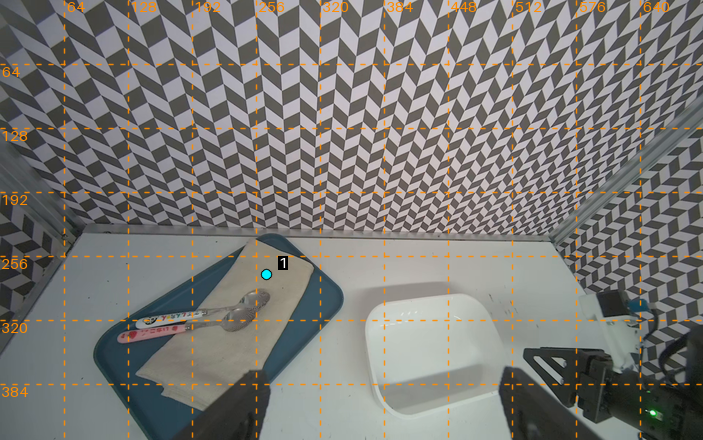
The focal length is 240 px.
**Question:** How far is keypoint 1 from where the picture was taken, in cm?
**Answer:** 45.4 centimeters

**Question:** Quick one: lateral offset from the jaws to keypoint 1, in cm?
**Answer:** Left 17.8 centimeters

